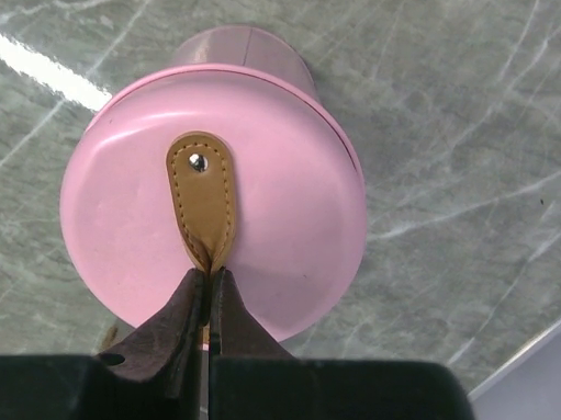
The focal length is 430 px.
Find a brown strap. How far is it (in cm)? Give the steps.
Position in the image: (199, 160)
Opposite edges: (175, 207), (234, 197)
Span in pixels = √((234 - 175)² + (207 - 197)²) = 60 px
Real span ≈ 1.9 cm
Depth = focal length · real span / span in pixels = 430 · 1.9 / 60 = 13.6 cm
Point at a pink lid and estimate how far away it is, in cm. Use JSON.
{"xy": [294, 260], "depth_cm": 14.6}
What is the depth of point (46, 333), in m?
0.39
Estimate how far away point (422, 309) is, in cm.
34.7
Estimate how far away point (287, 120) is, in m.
0.12
